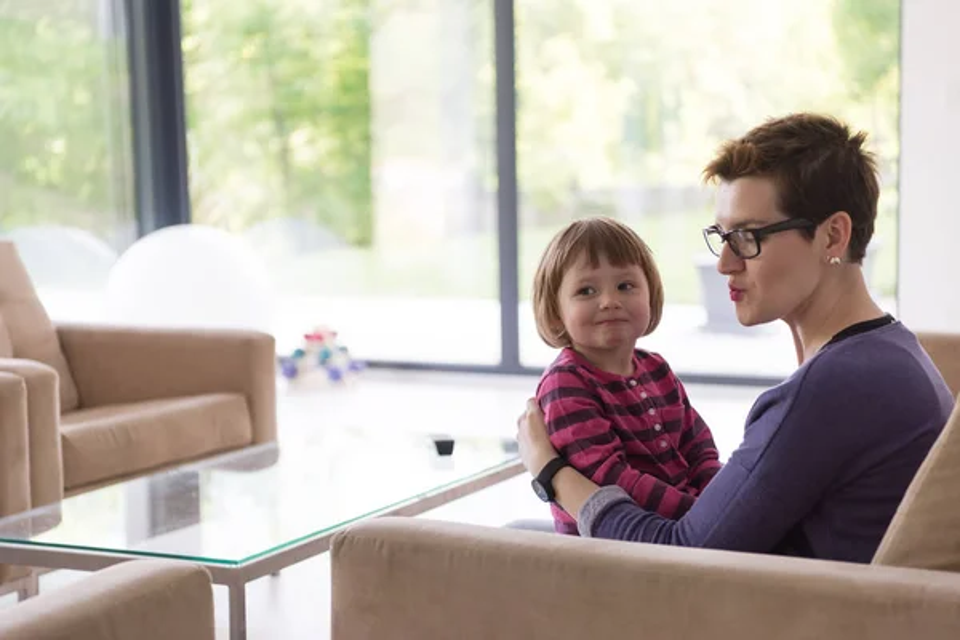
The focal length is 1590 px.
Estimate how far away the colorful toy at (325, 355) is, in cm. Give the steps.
Edges: (278, 364), (363, 364)
True size ~ 37.3 cm
Apparent size = 363 - 278 = 85 px
Distance = focal length * true size / apparent size = 1590 * 37.3 / 85 = 697.7 cm
